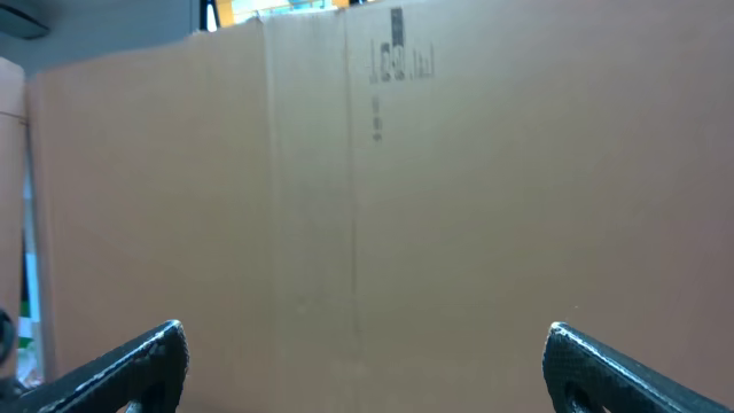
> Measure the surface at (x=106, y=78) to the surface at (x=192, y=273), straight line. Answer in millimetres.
491 mm.
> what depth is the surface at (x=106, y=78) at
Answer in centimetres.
83.1 cm.
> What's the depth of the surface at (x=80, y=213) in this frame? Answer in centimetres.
86.7 cm.
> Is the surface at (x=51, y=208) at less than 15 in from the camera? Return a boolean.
False
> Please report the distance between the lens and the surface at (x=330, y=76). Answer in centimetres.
65.5 cm.
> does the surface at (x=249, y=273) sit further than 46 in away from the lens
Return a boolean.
False
